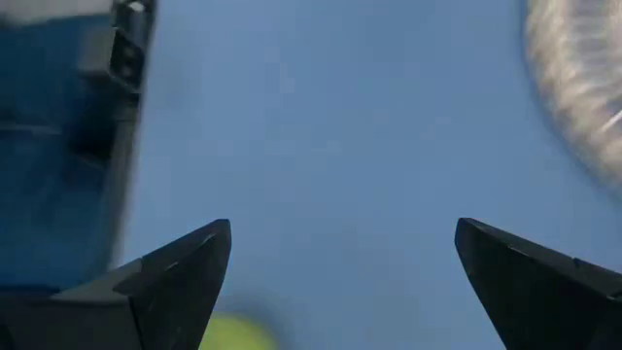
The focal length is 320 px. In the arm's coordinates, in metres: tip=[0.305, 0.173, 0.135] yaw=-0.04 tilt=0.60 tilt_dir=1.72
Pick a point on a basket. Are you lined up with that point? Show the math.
Basket: at (581, 92)
Going straight down, the gripper lands at: (348, 241)
Gap right in the picture ≈ 0.184 m
Gap up in the picture ≈ 0.112 m
Picture right, in the arm's axes = (cos(yaw), sin(yaw)) = (cos(-0.04), sin(-0.04)) = (0.999, -0.040)
Picture up, in the arm's axes = (-sin(yaw), cos(yaw)) = (0.040, 0.999)
Move = gap right × picture right + gap up × picture up = 0.184 × (0.999, -0.040) + 0.112 × (0.040, 0.999) = (0.188, 0.105) m
Target = tip + move = (0.305, 0.173) + (0.188, 0.105) = (0.493, 0.278) m
Distance to move = √(0.188² + 0.105²) = 0.215 m
Lined up (within 0.02 m)? 0.215 ≥ 0.02, so no
